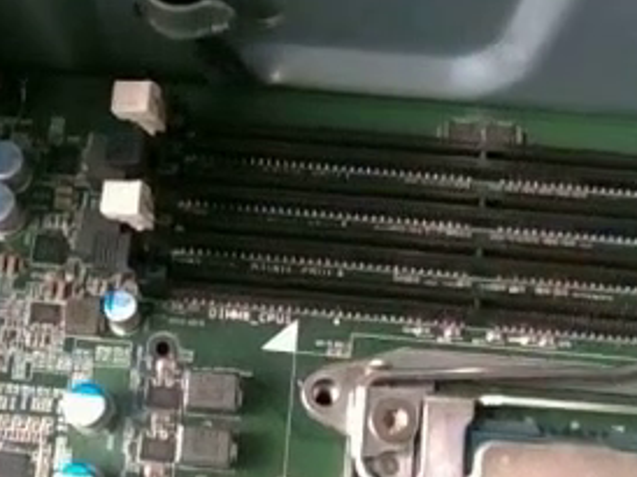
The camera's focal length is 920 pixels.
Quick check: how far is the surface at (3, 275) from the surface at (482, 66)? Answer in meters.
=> 0.10 meters
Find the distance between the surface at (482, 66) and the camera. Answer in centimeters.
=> 19 centimeters
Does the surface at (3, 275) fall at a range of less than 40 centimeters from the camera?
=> yes
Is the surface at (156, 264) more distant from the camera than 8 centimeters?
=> yes
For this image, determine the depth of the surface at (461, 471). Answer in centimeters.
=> 17 centimeters
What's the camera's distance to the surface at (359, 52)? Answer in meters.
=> 0.19 meters
